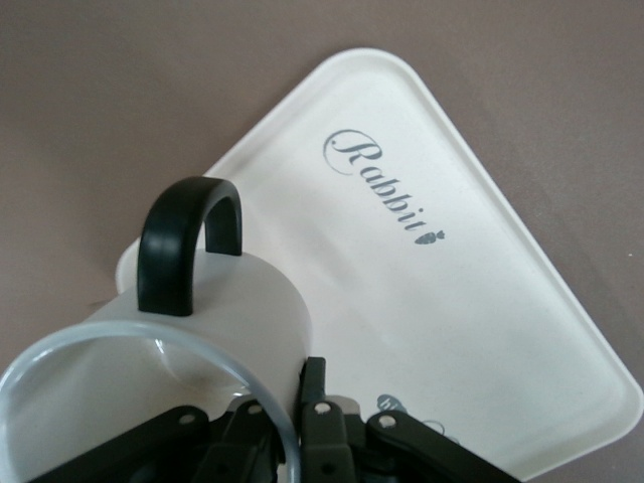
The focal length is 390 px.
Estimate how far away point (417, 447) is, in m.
0.10
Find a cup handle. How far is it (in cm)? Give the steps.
Pixel: (195, 200)
Endpoints: (189, 177), (189, 314)
Size in the image = 314 - 177 = 137 px
Physical size: about 4.3 cm
Distance from the camera = focal length * physical size / size in the image = 390 * 4.3 / 137 = 12.2 cm
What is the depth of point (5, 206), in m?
0.24
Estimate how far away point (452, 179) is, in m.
0.21
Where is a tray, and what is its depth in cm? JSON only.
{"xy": [448, 322], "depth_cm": 24.8}
